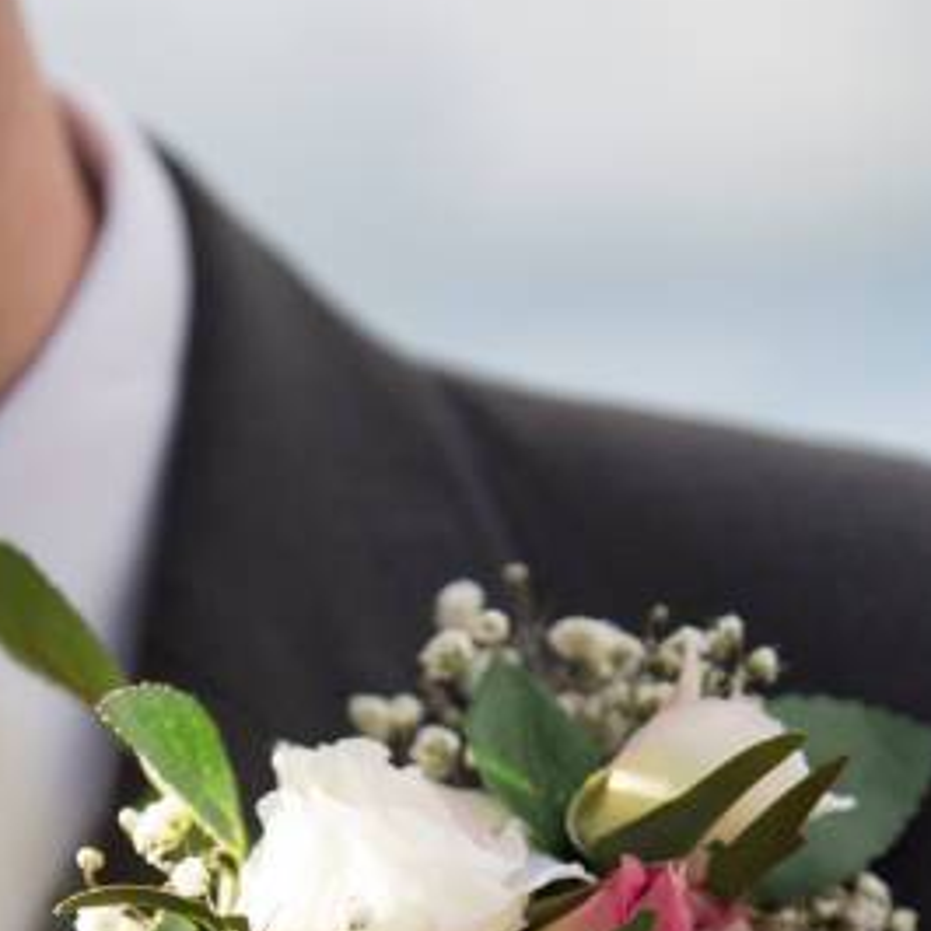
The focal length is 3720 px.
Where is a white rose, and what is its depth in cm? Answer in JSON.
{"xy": [386, 880], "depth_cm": 36.4}
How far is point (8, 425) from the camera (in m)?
0.490
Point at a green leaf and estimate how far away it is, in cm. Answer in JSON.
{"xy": [680, 810], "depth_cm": 39.5}
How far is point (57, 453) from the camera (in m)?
0.491
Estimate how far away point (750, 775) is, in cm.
39.0
